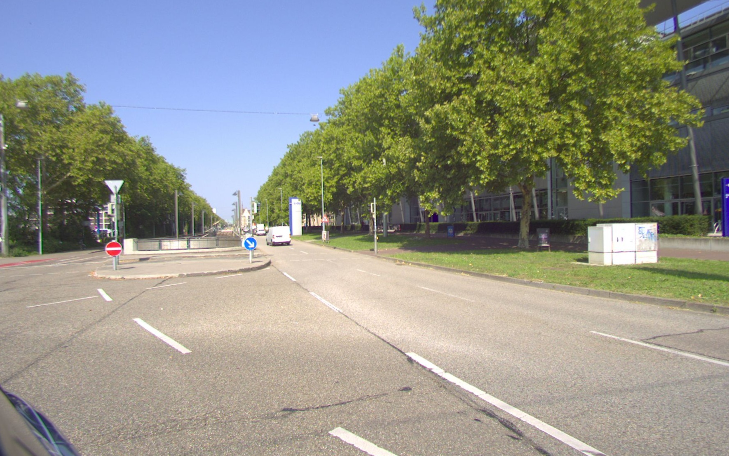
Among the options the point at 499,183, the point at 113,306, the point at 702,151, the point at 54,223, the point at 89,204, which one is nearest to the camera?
the point at 113,306

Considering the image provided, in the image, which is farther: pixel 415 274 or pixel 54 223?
pixel 54 223

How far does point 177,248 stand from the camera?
27301 mm

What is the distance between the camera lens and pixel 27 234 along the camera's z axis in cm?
3911

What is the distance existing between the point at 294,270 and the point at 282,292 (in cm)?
692

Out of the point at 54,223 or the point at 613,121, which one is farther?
the point at 54,223

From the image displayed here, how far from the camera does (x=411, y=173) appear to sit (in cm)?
2425

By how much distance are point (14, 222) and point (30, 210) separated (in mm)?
2057

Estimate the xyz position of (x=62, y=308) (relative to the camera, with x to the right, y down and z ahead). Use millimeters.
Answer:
(-6858, 1773, 9433)

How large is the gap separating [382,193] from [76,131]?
30445 millimetres

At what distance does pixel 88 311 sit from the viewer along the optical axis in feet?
28.8

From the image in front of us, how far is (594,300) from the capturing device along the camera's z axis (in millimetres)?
9473

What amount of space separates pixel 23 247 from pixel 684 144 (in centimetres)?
5109

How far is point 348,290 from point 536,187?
12325 mm

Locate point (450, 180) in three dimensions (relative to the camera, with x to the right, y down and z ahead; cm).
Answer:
(465, -248, 2215)

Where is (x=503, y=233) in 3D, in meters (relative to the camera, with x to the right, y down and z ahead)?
(12.38, 0.44, 36.40)

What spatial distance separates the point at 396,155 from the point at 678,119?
16.1 m

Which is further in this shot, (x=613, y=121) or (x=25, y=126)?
(x=25, y=126)

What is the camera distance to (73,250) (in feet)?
150

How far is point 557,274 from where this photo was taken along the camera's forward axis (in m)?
12.7

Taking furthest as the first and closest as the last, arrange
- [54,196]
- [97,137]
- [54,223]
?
[54,223]
[54,196]
[97,137]

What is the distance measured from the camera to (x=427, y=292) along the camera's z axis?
34.9 ft

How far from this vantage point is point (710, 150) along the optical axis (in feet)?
104
